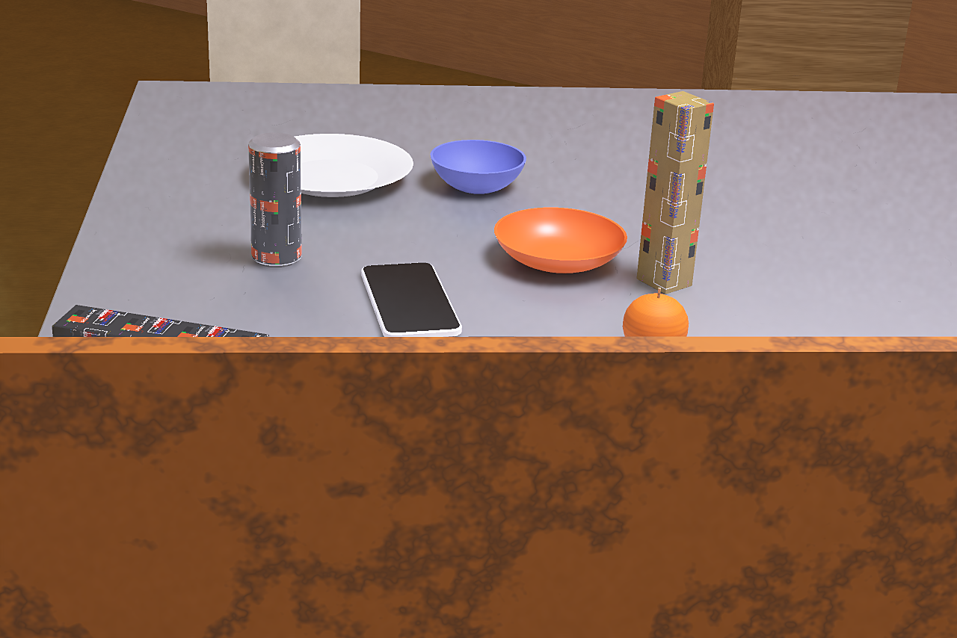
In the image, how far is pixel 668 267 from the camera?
1.516 m

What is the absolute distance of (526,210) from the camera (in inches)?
64.35

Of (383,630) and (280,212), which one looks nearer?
(383,630)

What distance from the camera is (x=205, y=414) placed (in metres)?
0.870

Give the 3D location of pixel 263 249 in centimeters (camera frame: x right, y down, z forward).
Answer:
(-22.5, -7.3, 153.6)

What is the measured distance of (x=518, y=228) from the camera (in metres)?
1.624

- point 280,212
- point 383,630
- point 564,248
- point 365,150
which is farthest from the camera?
point 365,150

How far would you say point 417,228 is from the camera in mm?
1656

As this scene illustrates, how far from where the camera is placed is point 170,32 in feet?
16.672

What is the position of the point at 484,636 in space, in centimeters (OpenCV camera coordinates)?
(0.4, 20.9, 96.3)

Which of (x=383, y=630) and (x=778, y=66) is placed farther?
(x=778, y=66)

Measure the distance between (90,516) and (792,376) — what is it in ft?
1.429

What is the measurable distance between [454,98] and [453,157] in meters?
0.294

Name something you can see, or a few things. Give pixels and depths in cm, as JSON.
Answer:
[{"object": "plate", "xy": [349, 164], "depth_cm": 181.5}, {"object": "phone", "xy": [410, 300], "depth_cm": 147.2}]

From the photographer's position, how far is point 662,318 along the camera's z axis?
4.498 ft

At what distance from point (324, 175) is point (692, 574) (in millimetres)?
948

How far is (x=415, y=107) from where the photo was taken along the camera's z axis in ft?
6.681

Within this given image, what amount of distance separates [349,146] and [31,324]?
1.494m
